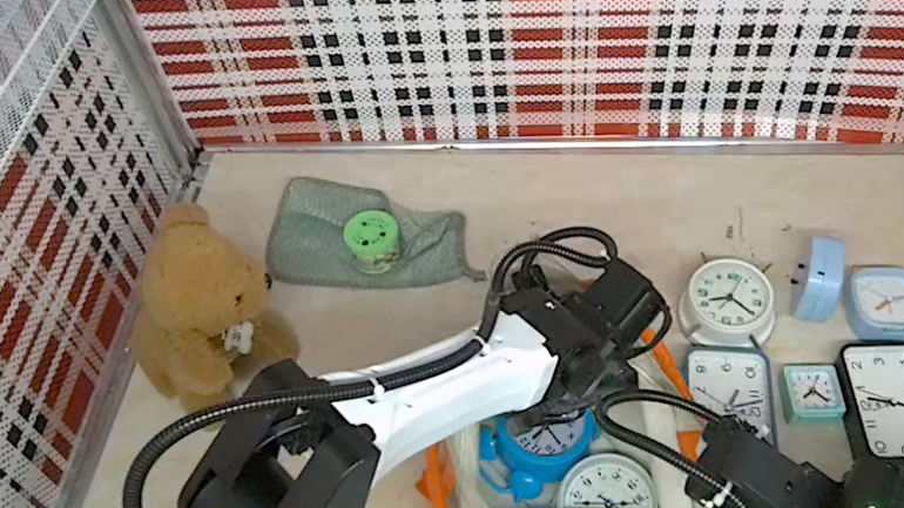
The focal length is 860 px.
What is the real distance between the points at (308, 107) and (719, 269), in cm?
62.7
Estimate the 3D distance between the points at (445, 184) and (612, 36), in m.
0.309
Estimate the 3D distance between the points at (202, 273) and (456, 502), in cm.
34.6
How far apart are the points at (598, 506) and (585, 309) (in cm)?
25.6
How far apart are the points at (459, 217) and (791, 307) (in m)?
0.438
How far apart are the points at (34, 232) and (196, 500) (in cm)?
55.8
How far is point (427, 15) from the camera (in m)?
1.114
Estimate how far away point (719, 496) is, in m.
0.576
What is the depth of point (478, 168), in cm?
122.7
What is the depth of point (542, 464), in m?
0.899
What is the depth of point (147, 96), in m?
1.143
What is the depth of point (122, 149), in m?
1.122
